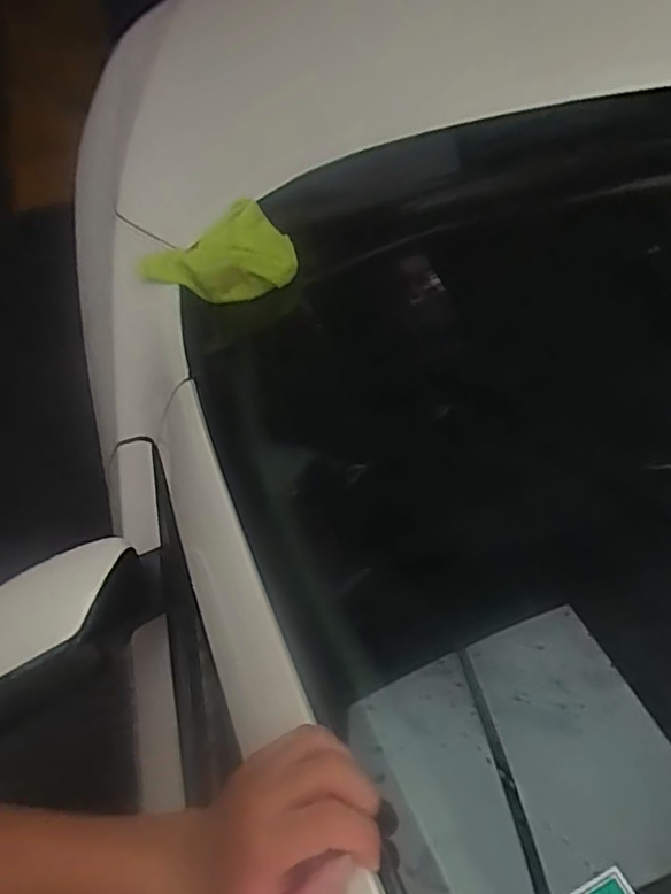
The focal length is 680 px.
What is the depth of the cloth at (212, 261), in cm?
91.3
